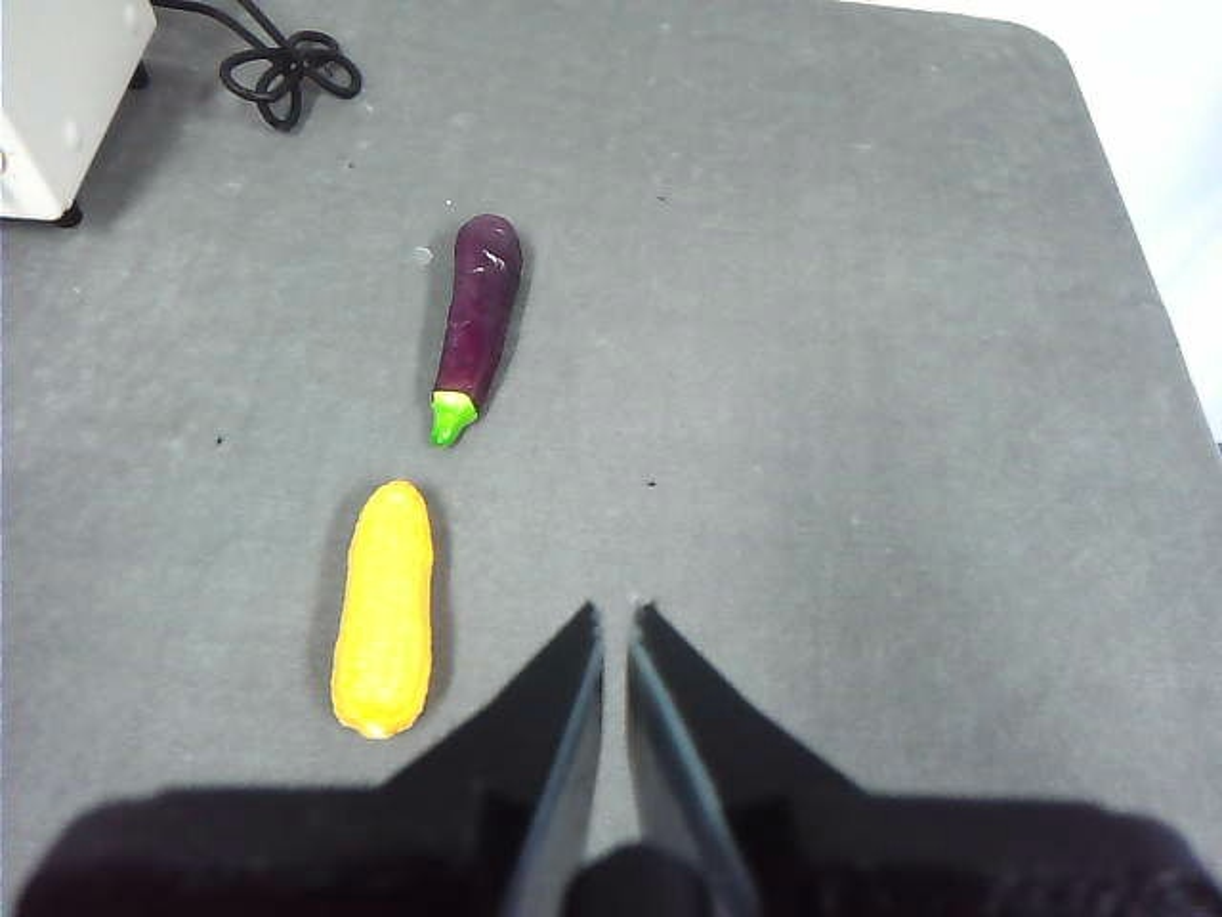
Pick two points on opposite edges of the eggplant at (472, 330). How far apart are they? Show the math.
Actual size ~ 3.4 cm
Edge pixels: (448, 327), (504, 336)
Size in the image = sqrt((504 - 448)**2 + (336 - 327)**2) = 57 px
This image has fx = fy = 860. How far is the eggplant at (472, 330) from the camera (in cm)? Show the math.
Distance = focal length * actual size / size in the image = 860 * 3.4 / 57 = 51.3 cm
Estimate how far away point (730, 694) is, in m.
0.096
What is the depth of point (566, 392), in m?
0.535
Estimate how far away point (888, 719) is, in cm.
45.3
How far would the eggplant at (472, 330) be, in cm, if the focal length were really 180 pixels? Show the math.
Distance = focal length * actual size / size in the image = 180 * 3.4 / 57 = 10.7 cm
